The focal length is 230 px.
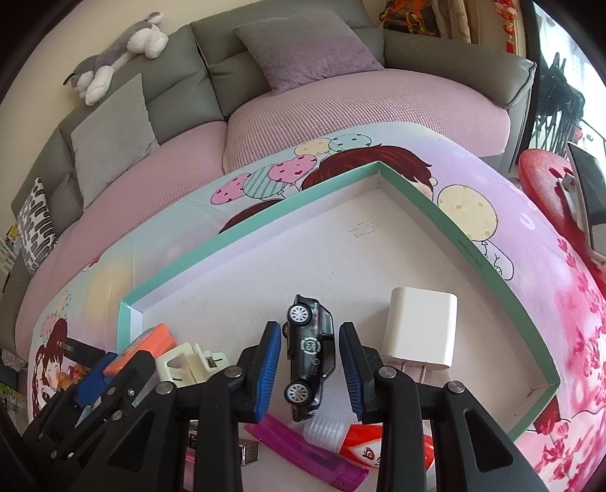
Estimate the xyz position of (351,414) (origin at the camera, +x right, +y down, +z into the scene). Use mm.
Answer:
(27, 88, 118)

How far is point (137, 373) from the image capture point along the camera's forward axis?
105mm

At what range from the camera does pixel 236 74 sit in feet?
1.937

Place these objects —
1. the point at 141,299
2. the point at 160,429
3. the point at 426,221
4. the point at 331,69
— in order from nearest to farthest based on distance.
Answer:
the point at 160,429, the point at 426,221, the point at 141,299, the point at 331,69

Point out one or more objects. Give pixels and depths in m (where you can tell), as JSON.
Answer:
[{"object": "magenta stick", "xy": [306, 450], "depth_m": 0.104}, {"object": "black toy car", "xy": [308, 355], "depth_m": 0.116}, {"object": "white charger", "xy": [418, 333], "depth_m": 0.110}, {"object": "red stool", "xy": [545, 178]}]

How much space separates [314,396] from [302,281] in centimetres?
9.0

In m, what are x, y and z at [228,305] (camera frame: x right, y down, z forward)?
(-0.064, 0.031, 0.180)

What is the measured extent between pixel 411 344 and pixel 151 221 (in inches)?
14.94

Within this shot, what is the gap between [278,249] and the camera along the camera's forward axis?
198mm

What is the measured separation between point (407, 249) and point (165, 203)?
400 millimetres

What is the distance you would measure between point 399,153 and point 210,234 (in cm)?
23.6

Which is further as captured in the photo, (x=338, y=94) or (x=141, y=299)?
(x=338, y=94)

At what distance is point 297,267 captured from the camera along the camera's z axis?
0.183m

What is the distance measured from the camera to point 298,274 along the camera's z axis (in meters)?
0.180

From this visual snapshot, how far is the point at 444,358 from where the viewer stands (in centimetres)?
9.9

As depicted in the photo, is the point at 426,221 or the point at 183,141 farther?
the point at 183,141

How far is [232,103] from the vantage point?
2.199 feet

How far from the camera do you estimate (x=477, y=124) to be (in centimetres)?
38.0
